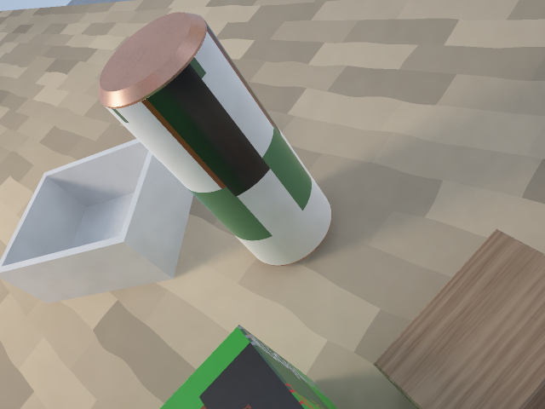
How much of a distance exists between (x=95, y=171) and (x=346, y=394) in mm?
252

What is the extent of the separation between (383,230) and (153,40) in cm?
14.4

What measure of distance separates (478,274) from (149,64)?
5.70 inches

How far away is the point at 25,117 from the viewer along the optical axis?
61.3 centimetres

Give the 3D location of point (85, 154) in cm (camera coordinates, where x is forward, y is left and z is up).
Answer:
(46.7, 18.4, 4.9)

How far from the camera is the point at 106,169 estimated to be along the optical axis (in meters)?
0.358

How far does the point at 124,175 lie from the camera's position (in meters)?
0.363

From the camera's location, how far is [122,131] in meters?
0.458

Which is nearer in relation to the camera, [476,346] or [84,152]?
[476,346]

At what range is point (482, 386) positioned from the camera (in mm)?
153

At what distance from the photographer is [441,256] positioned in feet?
0.734

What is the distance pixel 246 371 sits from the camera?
16.0cm

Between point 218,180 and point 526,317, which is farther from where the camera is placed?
point 218,180

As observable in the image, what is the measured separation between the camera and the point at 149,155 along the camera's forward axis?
31.4 centimetres

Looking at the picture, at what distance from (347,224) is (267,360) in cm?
11.8

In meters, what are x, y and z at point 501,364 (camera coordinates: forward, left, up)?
(0.154, -0.075, -0.052)

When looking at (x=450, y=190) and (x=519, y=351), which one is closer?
(x=519, y=351)
